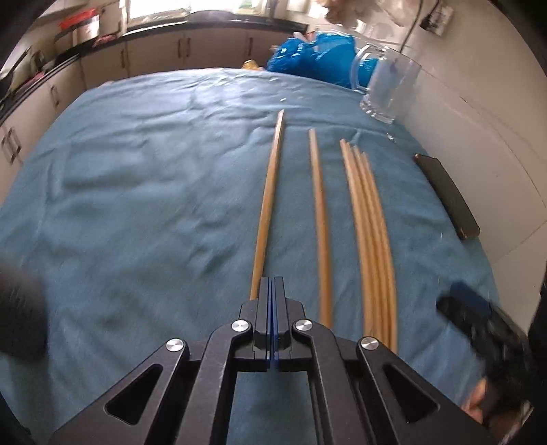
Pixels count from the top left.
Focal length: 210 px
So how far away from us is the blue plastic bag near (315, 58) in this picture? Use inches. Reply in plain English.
The blue plastic bag near (315, 58) appears at a camera distance of 18.5 in.
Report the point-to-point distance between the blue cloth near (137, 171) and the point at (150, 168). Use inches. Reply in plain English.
As the crow flies, the blue cloth near (137, 171) to the point at (150, 168) is 0.5 in.
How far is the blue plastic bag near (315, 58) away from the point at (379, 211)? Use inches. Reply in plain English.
From the blue plastic bag near (315, 58) to the point at (379, 211) it is 22.5 in.
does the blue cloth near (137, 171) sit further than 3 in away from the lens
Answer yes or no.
Yes.
